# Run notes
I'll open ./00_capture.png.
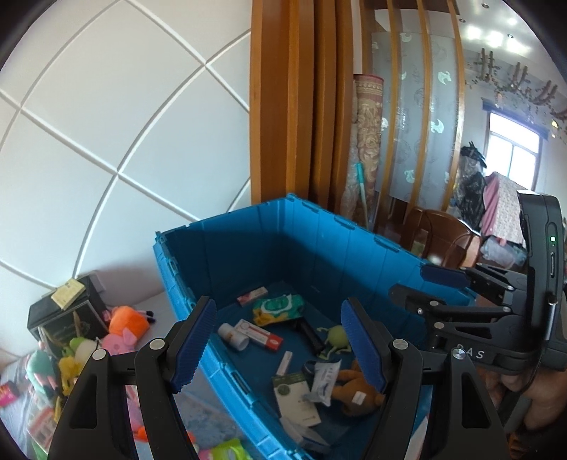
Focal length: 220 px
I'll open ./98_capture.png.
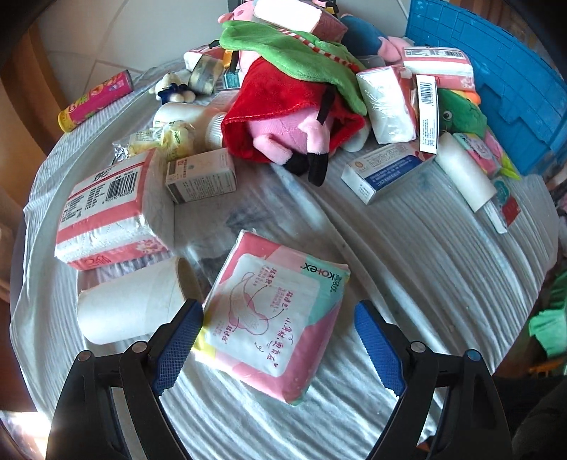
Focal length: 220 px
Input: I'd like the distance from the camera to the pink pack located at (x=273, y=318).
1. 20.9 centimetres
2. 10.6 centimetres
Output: 2
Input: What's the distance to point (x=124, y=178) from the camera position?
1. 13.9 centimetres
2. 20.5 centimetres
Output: 1
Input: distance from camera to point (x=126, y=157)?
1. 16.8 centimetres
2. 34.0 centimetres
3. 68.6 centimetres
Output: 1
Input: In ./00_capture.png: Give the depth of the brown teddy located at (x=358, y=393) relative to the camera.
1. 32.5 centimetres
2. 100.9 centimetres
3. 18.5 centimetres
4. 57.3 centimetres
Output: 1
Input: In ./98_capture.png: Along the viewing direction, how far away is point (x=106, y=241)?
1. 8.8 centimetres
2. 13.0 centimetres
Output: 2
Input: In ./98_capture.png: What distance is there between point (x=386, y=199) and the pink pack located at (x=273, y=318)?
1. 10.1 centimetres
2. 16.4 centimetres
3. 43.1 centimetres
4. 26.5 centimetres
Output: 2
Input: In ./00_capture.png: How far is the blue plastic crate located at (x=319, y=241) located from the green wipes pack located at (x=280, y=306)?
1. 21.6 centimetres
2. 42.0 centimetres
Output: 1
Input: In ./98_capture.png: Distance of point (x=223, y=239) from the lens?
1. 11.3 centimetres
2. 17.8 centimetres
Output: 2
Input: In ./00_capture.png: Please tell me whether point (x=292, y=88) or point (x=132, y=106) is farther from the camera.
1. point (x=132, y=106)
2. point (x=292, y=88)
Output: 2
